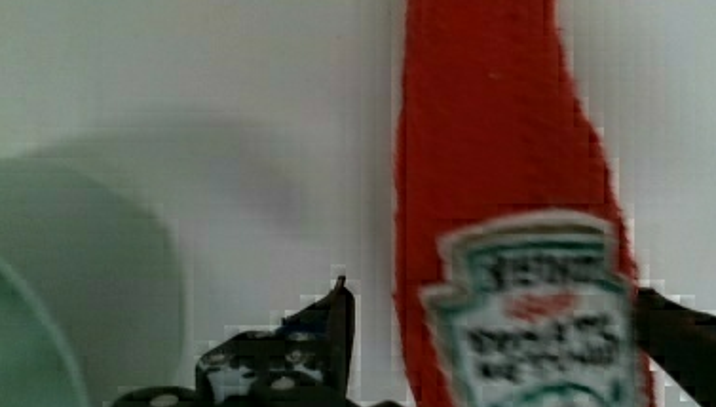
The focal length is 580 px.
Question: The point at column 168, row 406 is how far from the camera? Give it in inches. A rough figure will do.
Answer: 4 inches

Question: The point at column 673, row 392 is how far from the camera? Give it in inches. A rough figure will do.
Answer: 8 inches

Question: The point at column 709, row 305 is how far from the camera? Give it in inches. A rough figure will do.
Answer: 8 inches

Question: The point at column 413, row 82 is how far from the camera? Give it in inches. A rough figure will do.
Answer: 6 inches

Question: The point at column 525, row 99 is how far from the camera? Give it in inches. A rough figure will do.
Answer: 6 inches

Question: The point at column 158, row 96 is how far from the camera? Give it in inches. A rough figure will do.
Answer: 8 inches

